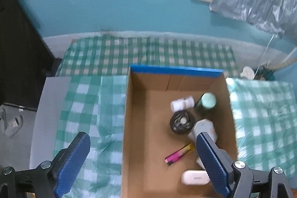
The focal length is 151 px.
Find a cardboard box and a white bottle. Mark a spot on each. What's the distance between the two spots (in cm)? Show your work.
Cardboard box: at (143, 148), depth ≈ 35.7 cm
White bottle: at (181, 104), depth ≈ 37.4 cm
Difference across the image ≈ 14.5 cm
Depth difference = 37.4 - 35.7 = 1.7 cm
Straight-line distance = √(difference across the image² + depth difference²) = √(14.5² + 1.7²) = 14.6 cm
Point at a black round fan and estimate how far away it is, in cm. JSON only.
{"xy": [180, 122], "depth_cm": 35.7}
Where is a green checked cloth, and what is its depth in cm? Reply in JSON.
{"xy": [94, 122], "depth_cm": 38.5}
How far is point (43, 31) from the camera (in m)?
0.88
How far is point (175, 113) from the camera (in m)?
0.37
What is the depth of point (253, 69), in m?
1.14
